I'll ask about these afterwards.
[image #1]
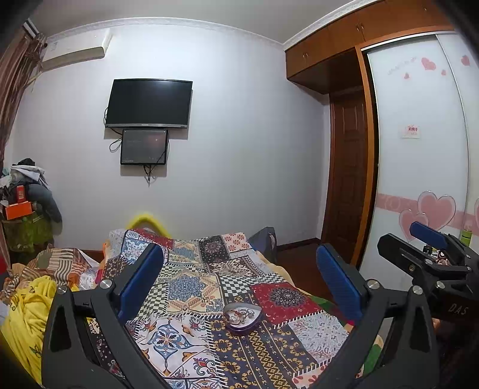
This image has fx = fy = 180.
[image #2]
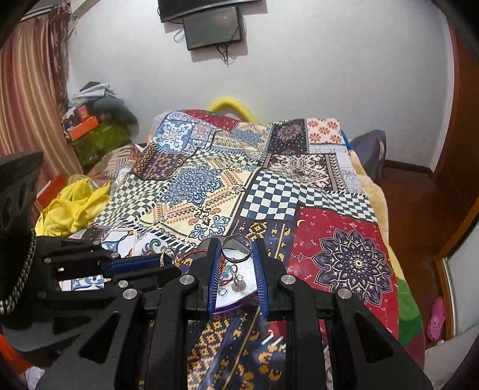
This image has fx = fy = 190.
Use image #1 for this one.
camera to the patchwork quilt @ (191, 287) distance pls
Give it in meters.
Looks like 0.51 m.
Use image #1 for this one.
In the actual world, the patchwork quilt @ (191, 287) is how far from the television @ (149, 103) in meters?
~1.41 m
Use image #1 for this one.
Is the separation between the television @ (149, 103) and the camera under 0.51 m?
No.
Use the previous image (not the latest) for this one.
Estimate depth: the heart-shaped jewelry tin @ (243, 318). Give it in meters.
That's 0.38 m.
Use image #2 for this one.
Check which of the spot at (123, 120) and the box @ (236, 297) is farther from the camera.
I'd go with the spot at (123, 120).
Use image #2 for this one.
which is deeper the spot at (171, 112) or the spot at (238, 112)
The spot at (238, 112) is farther.
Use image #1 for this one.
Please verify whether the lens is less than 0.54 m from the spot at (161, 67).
No.
